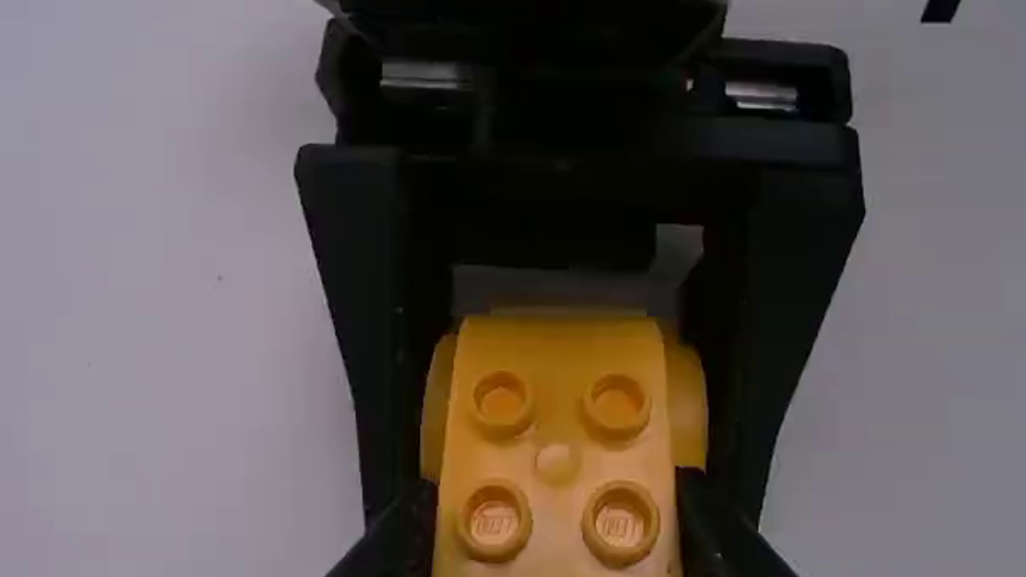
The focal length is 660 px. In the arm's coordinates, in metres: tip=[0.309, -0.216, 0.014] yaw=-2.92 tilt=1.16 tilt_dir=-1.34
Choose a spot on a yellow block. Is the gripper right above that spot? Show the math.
Yellow block: at (562, 422)
Where the gripper would land: (559, 508)
Error right in the picture: about 0.000 m
Error up in the picture: about 0.009 m
Picture right, in the arm's axes = (cos(yaw), sin(yaw)) = (cos(-2.92), sin(-2.92)) = (-0.976, -0.220)
Picture up, in the arm's axes = (-sin(yaw), cos(yaw)) = (0.220, -0.976)
Move = error right * picture right + error up * picture up = 0.000 * (-0.976, -0.220) + 0.009 * (0.220, -0.976) = (0.002, -0.009) m
New position = tip + move = (0.309, -0.216) + (0.002, -0.009) = (0.311, -0.225) m
Length of the move = sqrt(0.002^2 + (-0.009)^2) = 0.009 m
Lined up (within 0.02 m)? 0.009 < 0.02, so yes
